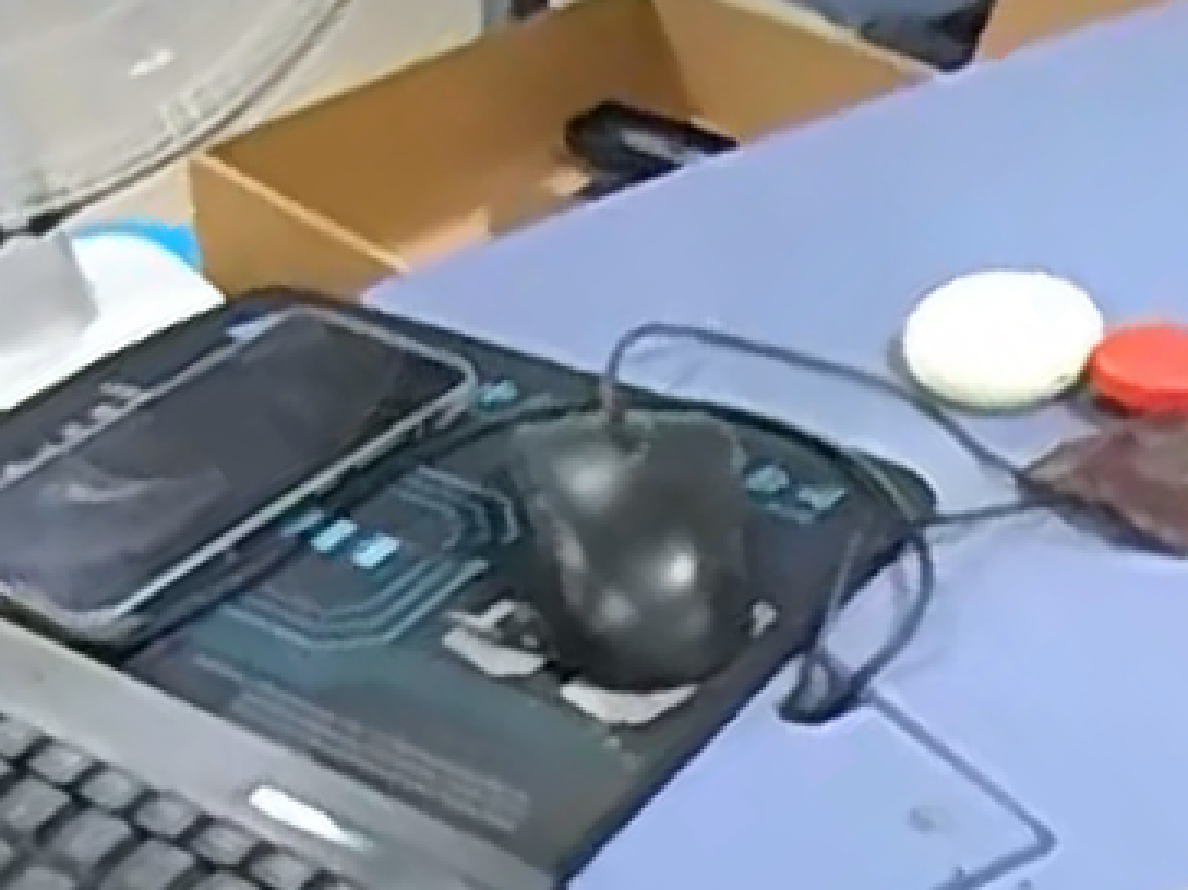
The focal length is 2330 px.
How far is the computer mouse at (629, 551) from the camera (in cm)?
59.9
